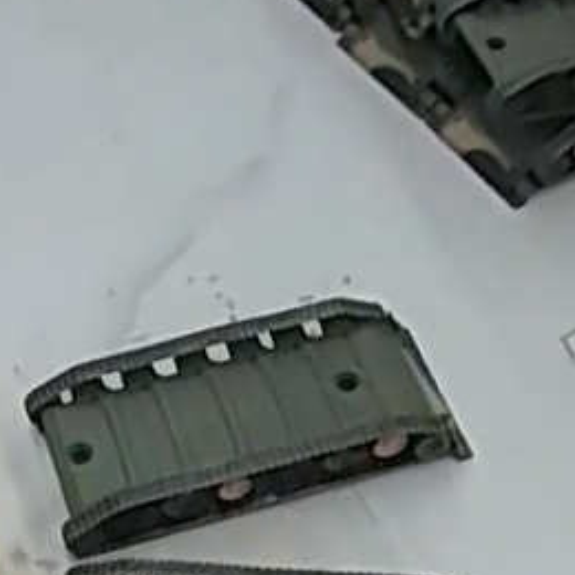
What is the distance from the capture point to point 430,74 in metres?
0.409

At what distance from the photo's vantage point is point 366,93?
1.366ft

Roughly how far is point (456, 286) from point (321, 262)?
37 mm

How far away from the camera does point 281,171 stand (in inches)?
15.57

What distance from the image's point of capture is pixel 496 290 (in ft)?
1.202

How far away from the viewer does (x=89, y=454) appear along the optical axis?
311 millimetres

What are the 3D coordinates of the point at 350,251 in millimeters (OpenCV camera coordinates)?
(17, -10, 373)

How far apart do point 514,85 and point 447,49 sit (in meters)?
0.037

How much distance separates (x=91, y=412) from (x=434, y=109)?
0.151m

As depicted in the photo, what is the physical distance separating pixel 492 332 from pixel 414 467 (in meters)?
0.051

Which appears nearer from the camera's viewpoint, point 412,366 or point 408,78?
point 412,366

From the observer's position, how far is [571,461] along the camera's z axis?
0.327 meters

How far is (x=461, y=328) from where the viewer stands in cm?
35.5

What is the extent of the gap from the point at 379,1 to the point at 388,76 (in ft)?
0.080

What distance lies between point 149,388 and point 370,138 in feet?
0.389

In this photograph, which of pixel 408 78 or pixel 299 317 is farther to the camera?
pixel 408 78

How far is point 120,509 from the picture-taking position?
29.6cm

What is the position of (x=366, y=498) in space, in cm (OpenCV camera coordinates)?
(1.9, 5.0, 31.6)

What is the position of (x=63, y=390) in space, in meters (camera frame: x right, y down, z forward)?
(-0.053, 0.024, 0.320)

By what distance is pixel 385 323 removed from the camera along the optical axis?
0.340m
